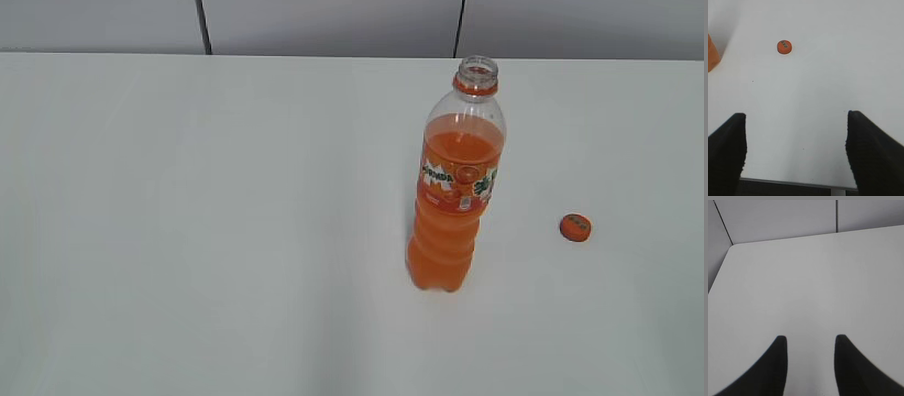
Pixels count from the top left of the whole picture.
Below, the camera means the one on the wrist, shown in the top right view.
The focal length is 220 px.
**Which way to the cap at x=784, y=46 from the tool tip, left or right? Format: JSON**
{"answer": "left"}

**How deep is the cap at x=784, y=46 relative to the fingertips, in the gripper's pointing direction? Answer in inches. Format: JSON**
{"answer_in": 13.2}

